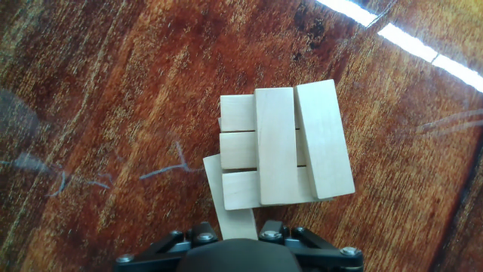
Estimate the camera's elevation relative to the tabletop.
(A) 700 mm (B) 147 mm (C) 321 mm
(C)

